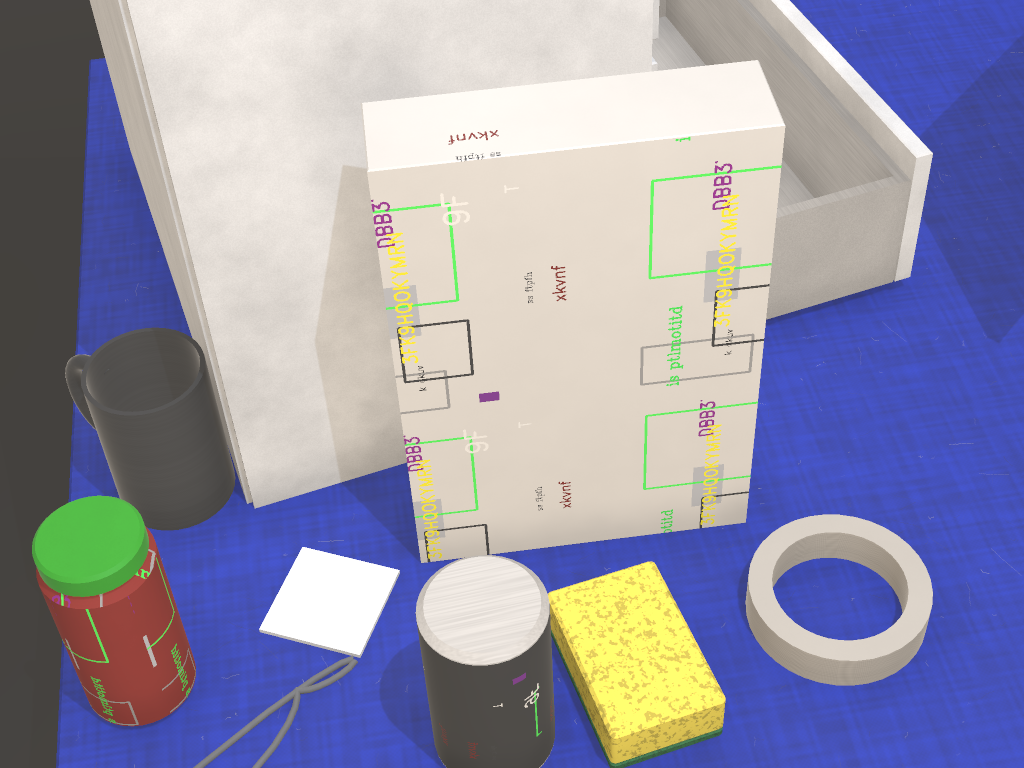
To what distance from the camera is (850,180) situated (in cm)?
107.7

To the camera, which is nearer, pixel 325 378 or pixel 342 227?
pixel 342 227

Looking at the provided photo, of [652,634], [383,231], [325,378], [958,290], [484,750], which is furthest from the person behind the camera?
[958,290]

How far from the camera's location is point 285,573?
938mm

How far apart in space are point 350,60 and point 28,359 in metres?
1.385

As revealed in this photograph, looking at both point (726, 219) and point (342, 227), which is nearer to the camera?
point (726, 219)

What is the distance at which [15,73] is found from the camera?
8.229 feet

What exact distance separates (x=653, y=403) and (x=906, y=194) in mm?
275

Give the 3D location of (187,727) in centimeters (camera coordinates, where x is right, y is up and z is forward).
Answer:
(-18.0, -19.0, 86.6)

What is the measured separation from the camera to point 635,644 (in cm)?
85.0

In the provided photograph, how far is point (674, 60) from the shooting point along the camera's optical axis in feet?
4.162

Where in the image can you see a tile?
(330,602)

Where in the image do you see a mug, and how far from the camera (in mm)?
[161,442], 910 mm

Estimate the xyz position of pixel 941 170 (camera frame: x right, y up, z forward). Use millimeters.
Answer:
(323, 161, 1178)

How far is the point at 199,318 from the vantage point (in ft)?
2.843

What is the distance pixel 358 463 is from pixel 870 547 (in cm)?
31.6

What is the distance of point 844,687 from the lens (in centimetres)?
86.6

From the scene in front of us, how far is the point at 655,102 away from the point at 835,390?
33.6 cm

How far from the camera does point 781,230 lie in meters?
1.003
